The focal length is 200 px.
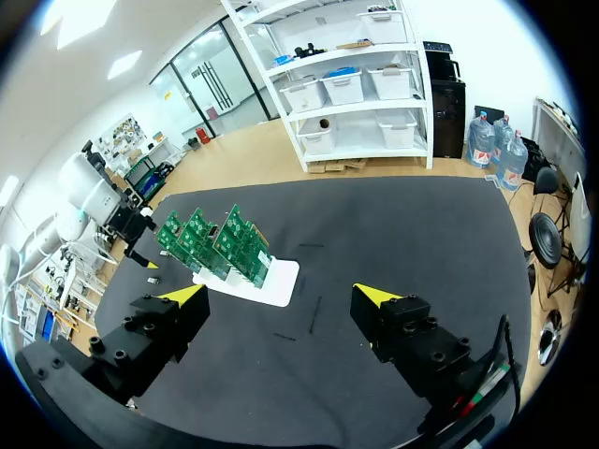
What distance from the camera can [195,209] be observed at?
1.953ft

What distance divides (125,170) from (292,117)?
12.434ft

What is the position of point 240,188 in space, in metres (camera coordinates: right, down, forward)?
(-0.137, -0.087, 0.564)

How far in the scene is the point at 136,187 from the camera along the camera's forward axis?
9.754 feet

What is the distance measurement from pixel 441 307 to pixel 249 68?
375.6 cm

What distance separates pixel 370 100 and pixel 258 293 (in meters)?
1.381

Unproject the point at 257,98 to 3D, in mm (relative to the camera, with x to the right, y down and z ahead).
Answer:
(-533, -2192, 3125)

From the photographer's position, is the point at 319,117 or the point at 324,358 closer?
the point at 324,358

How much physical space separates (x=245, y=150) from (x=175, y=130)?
281.9 centimetres

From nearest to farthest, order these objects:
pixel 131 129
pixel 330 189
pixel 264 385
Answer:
1. pixel 264 385
2. pixel 330 189
3. pixel 131 129

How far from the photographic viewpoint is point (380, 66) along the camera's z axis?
1.104m

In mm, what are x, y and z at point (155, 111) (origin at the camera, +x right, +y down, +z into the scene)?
(-3181, -2586, 3497)

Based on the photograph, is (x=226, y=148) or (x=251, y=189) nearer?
(x=251, y=189)

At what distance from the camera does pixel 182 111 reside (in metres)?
3.657

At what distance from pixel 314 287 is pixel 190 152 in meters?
4.926

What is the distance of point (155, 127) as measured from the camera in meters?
3.607

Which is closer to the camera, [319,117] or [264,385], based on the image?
[264,385]

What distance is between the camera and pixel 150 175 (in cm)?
321.3

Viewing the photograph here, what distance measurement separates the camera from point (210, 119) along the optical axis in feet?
12.247

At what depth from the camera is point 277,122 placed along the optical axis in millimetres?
3213

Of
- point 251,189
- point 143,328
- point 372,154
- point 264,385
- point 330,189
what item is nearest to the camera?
point 143,328

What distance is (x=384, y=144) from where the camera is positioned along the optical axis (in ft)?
4.557

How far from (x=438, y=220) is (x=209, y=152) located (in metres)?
3.974
